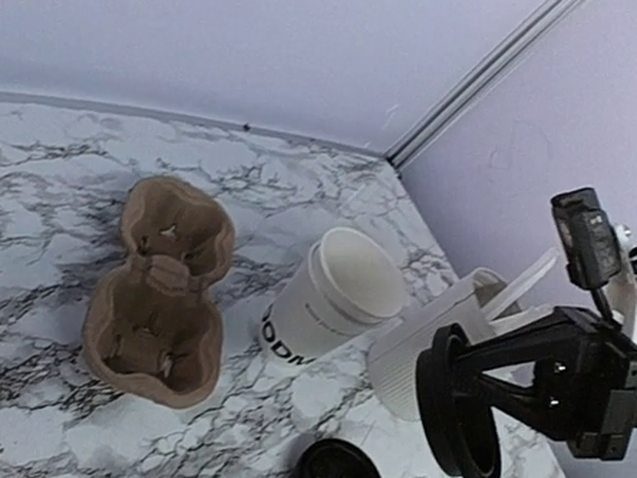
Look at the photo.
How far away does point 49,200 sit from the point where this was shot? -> 16 in.
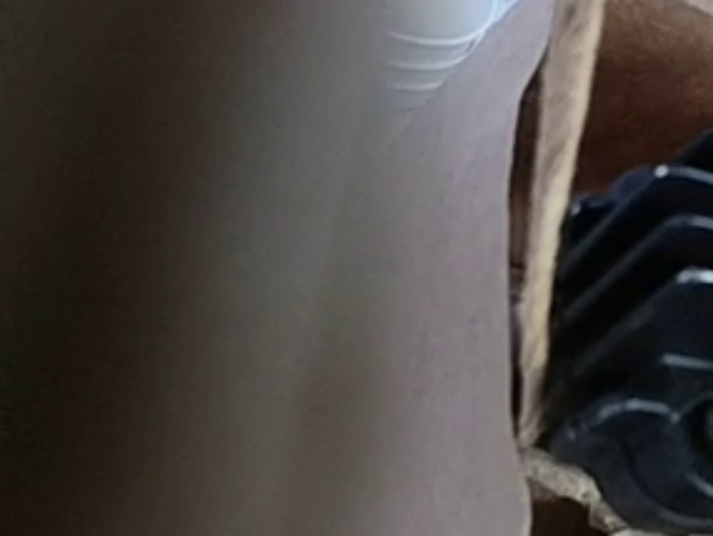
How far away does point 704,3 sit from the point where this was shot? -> 5 in.
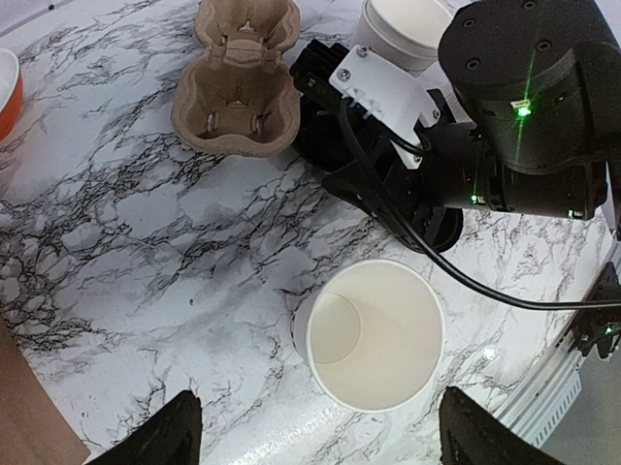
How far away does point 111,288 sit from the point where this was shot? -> 9 in.
